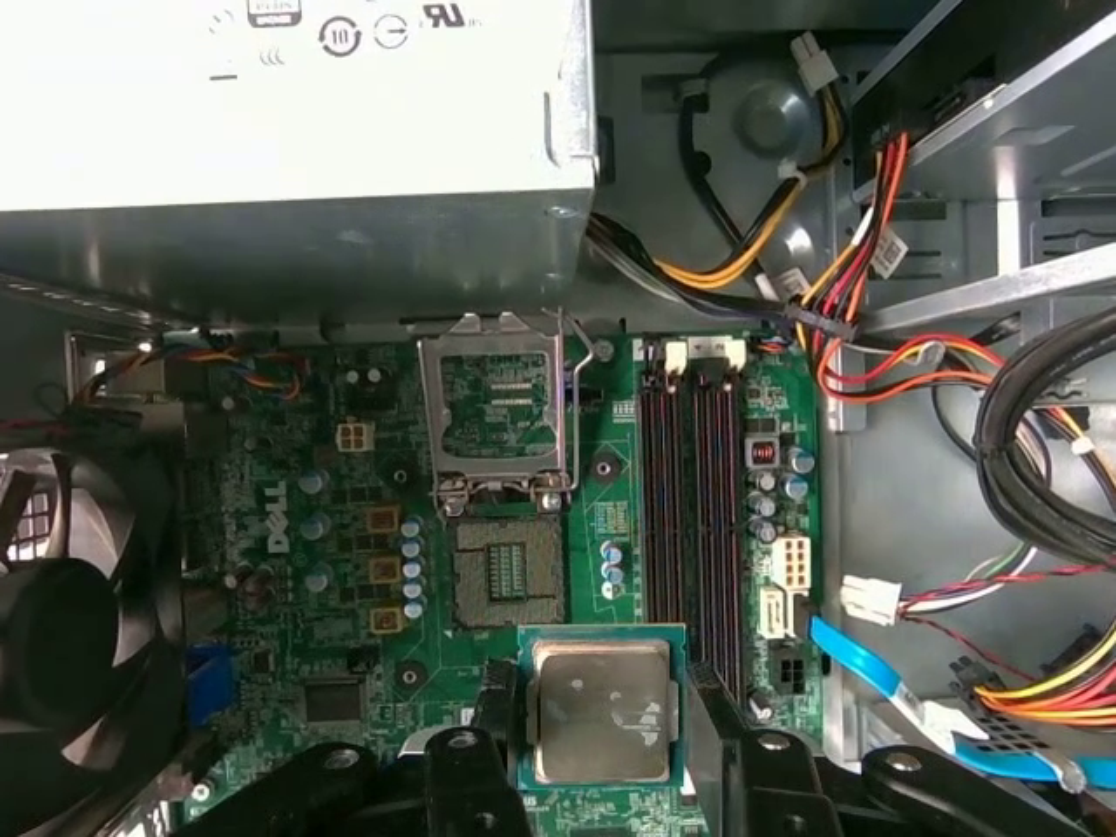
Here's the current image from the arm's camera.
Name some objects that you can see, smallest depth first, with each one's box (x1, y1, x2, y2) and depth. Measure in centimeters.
- black cooling fan: [0, 448, 185, 837]; 16.4 cm
- black cable bundle: [975, 309, 1116, 568]; 22.4 cm
- white cable connector: [771, 535, 813, 593]; 24.8 cm
- white cable connector: [792, 31, 839, 96]; 24.9 cm
- white cable connector: [757, 584, 793, 640]; 25.3 cm
- green motherboard: [178, 337, 821, 837]; 25.5 cm
- white cable connector: [840, 575, 902, 626]; 25.5 cm

